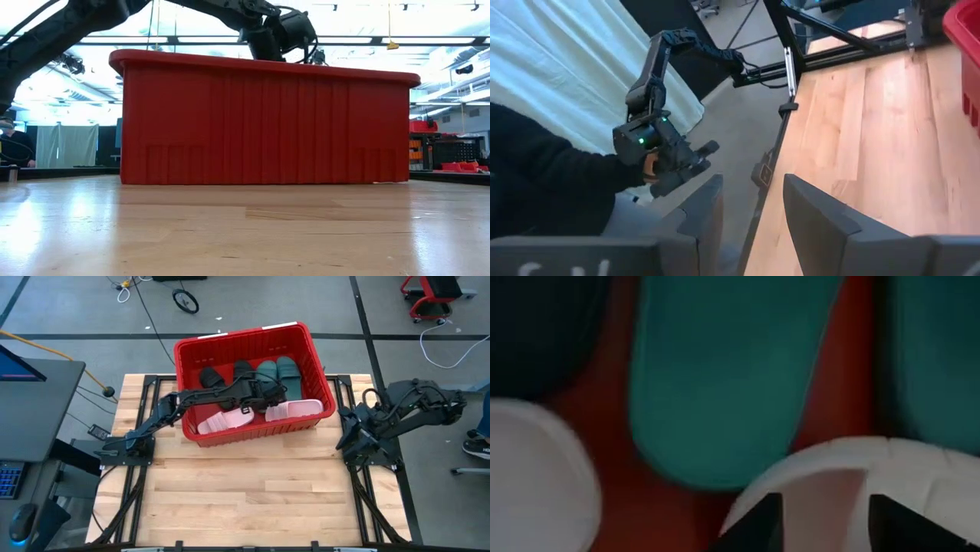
The distance separating the pink slide at (824, 489) from the fingertips is 3.3 centimeters.
